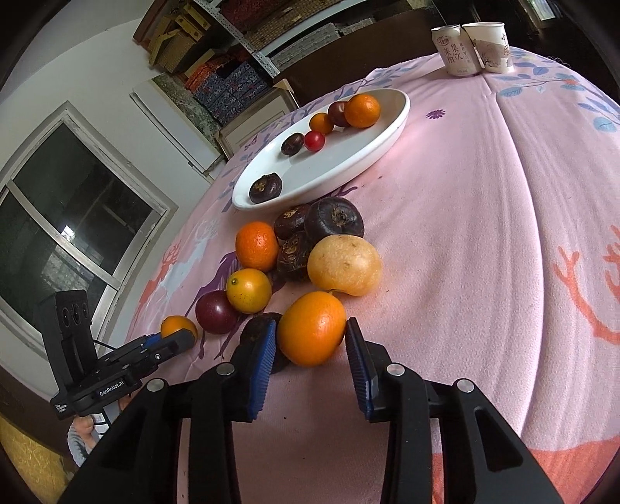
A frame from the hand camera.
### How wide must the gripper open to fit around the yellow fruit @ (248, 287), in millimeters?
35 mm

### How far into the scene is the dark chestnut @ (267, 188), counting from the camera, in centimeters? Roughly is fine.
It's roughly 26 cm from the lens.

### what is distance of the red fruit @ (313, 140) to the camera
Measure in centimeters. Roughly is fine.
Maybe 28 cm.

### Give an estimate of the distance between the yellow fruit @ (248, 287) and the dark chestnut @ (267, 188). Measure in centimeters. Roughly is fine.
I get 13 cm.

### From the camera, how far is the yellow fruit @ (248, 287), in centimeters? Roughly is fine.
The depth is 17 cm.

